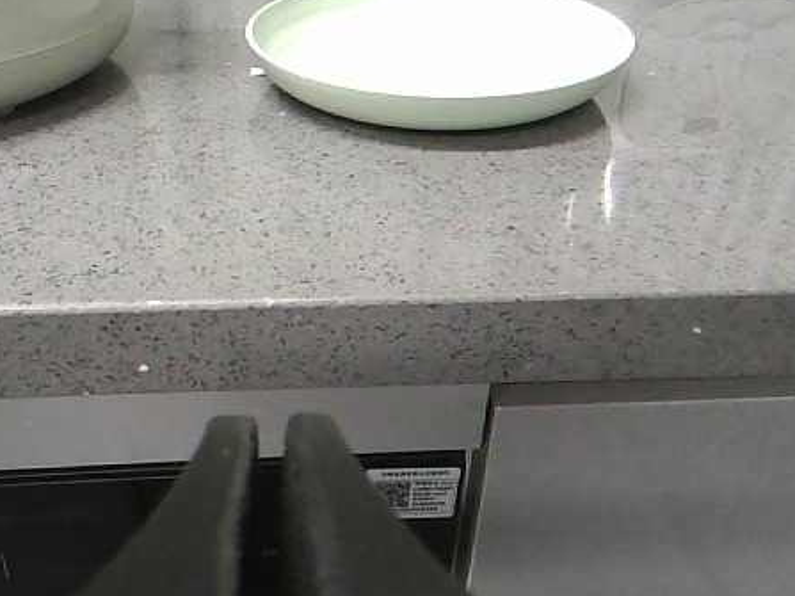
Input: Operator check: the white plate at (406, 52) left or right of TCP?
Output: right
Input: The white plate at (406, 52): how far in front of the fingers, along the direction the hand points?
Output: roughly 405 mm
